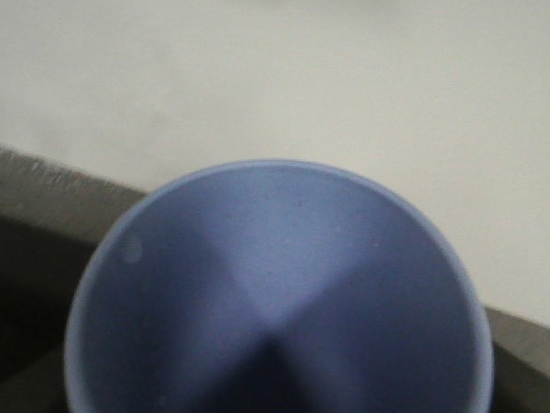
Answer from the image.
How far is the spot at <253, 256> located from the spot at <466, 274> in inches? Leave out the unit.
2.3
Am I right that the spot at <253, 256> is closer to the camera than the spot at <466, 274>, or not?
No.
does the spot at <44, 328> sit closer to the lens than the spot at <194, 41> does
Yes.
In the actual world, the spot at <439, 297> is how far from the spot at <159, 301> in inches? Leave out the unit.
2.5
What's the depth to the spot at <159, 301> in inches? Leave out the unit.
4.3
